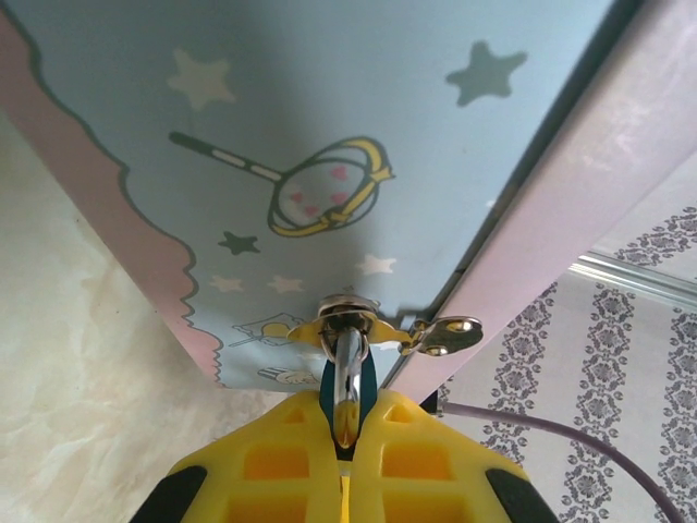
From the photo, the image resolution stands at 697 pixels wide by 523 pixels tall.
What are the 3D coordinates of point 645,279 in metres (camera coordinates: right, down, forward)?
(0.529, 0.025, 0.737)

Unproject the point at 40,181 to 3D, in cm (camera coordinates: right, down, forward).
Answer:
(-6.8, -1.9, 9.6)

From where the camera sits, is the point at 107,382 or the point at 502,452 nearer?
the point at 107,382

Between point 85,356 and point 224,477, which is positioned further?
point 85,356

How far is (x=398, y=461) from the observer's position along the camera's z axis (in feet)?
0.237

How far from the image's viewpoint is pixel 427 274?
0.073m

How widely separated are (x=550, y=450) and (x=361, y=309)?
0.723 metres

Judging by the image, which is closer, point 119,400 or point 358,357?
point 358,357

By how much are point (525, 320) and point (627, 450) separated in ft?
0.809

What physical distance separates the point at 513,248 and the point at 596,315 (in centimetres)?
79.6

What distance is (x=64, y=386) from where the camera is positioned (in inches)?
4.97

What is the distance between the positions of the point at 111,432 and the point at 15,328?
0.077m

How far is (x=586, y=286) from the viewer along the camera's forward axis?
754mm

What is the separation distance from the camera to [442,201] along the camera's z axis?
2.25 inches

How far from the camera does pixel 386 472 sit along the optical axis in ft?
0.235

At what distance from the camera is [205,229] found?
0.067 meters

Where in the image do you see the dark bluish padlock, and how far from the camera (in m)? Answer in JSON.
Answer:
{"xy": [367, 384], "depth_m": 0.086}

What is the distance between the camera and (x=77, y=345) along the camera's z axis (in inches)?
4.96
